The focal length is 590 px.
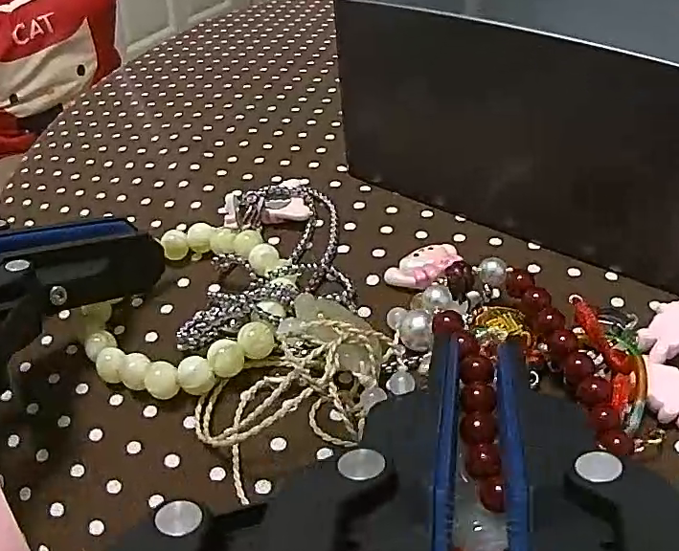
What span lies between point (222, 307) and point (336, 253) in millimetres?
41

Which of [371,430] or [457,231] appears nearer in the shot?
[371,430]

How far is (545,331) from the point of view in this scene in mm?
137

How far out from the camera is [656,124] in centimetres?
12.9

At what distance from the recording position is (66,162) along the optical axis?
250 millimetres

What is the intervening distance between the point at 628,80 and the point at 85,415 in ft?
0.537

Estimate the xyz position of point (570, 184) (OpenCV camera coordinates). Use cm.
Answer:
(6.5, -2.5, 15.7)

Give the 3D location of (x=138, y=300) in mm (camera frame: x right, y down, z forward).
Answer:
(-63, 9, 177)

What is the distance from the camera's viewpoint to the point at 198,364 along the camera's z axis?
0.473 ft

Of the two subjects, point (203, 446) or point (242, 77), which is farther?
point (242, 77)

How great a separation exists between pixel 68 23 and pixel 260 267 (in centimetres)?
92.1

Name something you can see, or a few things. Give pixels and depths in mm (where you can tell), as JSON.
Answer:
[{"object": "silver-grey chain", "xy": [282, 291]}, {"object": "dark grey box", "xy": [560, 118], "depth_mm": 147}, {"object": "red cat cover", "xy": [15, 42], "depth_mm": 824}, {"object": "dark red bead bracelet", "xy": [553, 338]}, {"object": "pale green bead bracelet", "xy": [187, 371]}]

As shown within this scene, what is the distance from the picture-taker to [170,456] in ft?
0.439

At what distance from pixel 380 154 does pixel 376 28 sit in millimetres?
45

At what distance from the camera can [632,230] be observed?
5.95 inches

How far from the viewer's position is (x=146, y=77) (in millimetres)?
323

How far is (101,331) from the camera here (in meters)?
0.162
